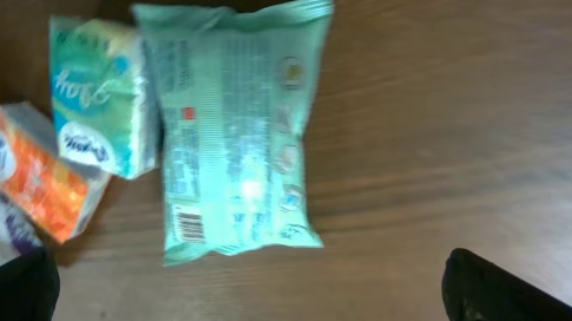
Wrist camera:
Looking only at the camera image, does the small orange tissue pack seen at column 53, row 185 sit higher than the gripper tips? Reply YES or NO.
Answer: YES
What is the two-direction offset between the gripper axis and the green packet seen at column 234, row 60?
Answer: left by 0.5 centimeters, up by 3.3 centimeters
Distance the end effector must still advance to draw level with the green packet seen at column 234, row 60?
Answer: roughly 7.8 centimeters
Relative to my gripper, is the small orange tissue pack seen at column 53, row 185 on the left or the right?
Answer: left
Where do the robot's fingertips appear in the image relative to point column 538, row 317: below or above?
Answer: above
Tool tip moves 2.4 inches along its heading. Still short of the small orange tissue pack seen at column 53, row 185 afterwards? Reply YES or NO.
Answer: YES
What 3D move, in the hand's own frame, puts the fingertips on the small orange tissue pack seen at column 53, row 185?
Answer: left by 10.8 centimeters, down by 4.6 centimeters, forward by 10.9 centimeters
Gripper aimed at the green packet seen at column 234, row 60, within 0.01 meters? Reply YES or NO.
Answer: NO
